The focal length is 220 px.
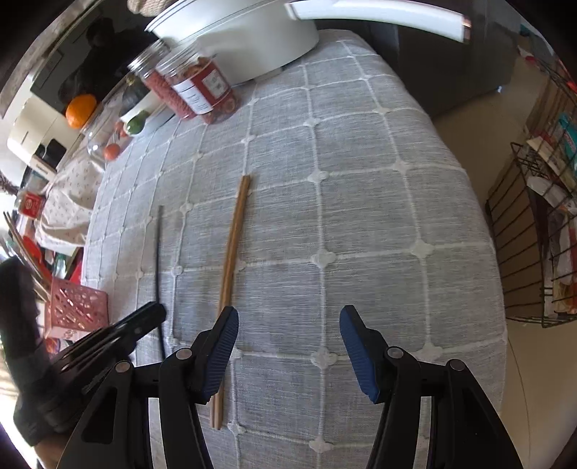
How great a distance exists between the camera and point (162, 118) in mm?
286

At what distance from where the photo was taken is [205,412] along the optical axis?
0.152 m

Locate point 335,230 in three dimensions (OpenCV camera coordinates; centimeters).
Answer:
(3.3, -1.7, 16.0)

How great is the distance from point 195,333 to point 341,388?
0.426 ft

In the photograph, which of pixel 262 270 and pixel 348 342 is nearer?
pixel 348 342

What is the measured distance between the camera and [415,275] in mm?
132

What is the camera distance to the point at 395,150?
0.158m

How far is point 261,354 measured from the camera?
0.153m

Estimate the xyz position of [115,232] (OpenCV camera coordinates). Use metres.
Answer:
(-0.275, -0.033, 0.268)

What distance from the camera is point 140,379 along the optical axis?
61 millimetres

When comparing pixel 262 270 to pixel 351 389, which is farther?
pixel 262 270

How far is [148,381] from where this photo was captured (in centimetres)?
6.1

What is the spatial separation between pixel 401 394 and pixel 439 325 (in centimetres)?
8.9

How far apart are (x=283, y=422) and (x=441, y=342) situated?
12.6cm

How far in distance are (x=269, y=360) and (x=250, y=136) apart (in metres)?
0.220

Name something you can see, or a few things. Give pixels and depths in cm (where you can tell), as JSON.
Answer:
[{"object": "black chopstick", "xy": [157, 259], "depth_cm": 21.6}, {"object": "wire rack", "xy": [533, 235]}]

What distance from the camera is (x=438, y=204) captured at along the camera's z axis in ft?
0.448

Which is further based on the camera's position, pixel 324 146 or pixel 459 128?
pixel 459 128
